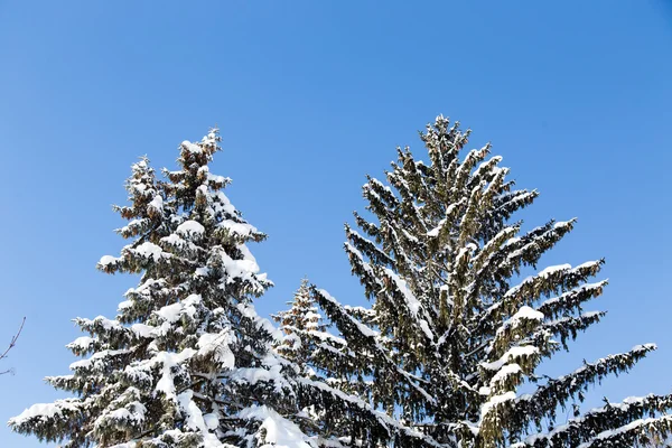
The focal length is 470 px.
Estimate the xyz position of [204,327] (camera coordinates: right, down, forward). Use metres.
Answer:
(-2.72, 2.14, 9.75)

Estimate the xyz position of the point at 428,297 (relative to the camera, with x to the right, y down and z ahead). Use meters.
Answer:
(2.25, 1.79, 11.50)

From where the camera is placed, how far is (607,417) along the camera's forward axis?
28.2ft

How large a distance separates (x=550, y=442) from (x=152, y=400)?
7.32m

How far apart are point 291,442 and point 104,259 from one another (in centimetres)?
623

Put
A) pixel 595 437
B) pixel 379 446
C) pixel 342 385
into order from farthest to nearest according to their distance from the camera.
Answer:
pixel 342 385
pixel 379 446
pixel 595 437

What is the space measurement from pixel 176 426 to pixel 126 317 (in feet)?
10.3

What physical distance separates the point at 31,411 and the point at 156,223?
467 cm

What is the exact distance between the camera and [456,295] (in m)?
10.2

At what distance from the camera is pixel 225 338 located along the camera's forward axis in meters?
8.58

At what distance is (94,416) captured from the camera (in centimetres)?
977

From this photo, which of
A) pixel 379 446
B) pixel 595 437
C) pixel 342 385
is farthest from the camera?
pixel 342 385

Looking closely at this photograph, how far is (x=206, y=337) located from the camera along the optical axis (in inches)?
343

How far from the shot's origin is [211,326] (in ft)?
32.0

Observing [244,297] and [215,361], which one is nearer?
[215,361]

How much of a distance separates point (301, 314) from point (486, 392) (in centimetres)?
1520

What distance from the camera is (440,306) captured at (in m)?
10.2

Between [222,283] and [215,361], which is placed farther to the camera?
[222,283]

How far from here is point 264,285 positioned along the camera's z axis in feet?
35.1

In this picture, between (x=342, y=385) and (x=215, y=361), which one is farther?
(x=342, y=385)

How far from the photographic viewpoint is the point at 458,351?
10.4m

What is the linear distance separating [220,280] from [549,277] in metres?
6.97

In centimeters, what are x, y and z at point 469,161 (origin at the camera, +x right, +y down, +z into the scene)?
(393, -182, 1386)
